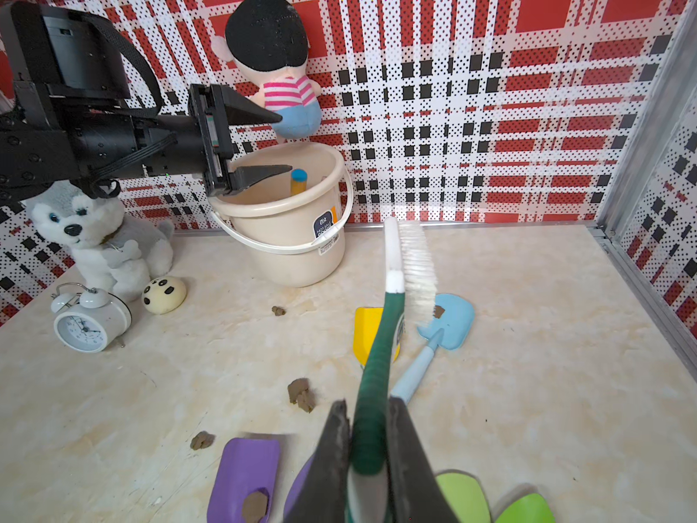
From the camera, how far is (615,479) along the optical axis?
0.28 meters

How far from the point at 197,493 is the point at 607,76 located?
77.7 centimetres

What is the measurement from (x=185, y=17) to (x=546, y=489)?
30.26 inches

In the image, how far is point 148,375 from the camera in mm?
463

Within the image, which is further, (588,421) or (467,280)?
(467,280)

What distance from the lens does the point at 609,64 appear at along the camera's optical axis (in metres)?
0.42

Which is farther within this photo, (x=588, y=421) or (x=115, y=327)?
(x=115, y=327)

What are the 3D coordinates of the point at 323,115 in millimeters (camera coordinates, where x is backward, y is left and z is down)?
(-560, 46, -261)

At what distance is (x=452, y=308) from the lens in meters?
0.44

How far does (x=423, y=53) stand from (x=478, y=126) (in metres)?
0.16

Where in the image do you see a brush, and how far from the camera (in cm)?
[414, 262], 16.3 cm

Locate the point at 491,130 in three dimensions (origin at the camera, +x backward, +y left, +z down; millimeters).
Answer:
(-524, -266, -226)

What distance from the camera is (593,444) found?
0.989 ft

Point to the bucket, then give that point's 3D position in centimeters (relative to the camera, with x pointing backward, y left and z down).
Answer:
(288, 247), at (-43.5, 8.6, -2.0)

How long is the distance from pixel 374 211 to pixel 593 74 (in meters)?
0.44

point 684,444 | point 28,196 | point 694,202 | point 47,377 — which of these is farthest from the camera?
point 47,377

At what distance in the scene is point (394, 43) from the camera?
0.47m

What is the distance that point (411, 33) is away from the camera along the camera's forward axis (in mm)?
451

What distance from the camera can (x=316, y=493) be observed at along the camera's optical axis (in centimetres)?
6.3
